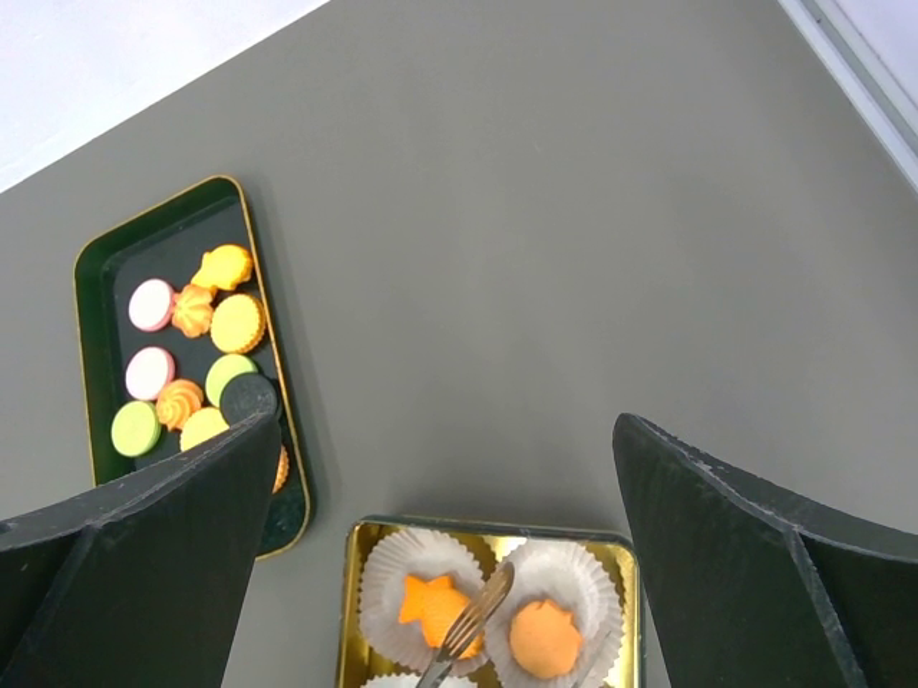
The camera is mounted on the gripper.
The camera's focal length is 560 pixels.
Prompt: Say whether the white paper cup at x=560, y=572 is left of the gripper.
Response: No.

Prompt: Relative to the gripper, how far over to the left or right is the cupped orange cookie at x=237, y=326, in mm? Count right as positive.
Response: -169

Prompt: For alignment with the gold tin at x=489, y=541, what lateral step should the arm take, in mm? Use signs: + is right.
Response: 23

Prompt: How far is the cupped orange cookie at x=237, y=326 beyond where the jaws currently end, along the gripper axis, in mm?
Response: 216

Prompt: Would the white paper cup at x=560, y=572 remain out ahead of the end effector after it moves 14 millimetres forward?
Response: Yes.

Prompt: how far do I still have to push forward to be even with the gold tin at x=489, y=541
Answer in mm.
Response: 51

